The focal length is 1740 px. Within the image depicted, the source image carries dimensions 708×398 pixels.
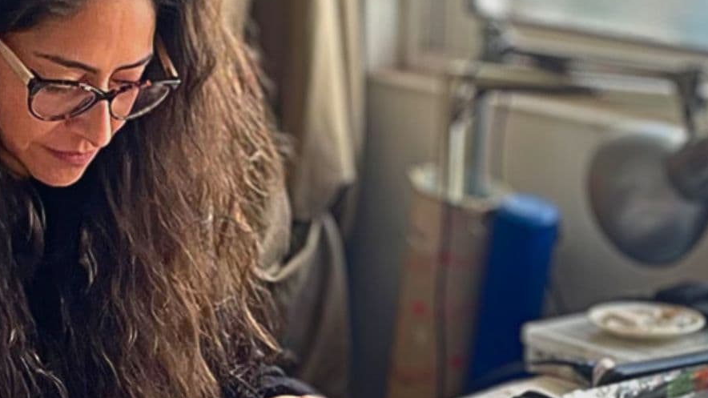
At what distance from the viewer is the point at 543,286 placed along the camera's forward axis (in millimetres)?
2529

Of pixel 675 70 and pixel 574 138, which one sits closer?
pixel 675 70

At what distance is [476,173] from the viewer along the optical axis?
101 inches

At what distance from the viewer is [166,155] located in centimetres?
182

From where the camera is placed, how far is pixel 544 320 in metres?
2.61

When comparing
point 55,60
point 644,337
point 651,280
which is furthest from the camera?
point 651,280

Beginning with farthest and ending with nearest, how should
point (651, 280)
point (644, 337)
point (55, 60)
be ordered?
point (651, 280) > point (644, 337) > point (55, 60)

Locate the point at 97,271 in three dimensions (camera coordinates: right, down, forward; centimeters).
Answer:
(-27, 7, 180)

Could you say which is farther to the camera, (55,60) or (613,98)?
(613,98)

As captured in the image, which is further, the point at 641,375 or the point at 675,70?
the point at 675,70

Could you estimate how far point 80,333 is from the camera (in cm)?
180

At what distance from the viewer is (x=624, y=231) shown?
87.7 inches

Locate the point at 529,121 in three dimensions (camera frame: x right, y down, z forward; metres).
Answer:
(0.28, -0.12, 2.75)

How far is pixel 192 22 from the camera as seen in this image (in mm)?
1791

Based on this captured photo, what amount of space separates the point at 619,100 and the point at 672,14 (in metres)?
0.17

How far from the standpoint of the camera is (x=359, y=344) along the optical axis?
10.0 feet

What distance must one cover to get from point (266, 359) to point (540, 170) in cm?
93

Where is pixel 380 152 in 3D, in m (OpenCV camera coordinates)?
(0.05, -0.08, 3.02)

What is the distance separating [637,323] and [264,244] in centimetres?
45

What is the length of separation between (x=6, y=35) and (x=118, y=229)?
246 millimetres

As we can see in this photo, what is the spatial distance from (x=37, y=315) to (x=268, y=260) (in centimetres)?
37

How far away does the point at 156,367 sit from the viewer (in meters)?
1.80

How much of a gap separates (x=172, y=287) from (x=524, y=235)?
2.59ft
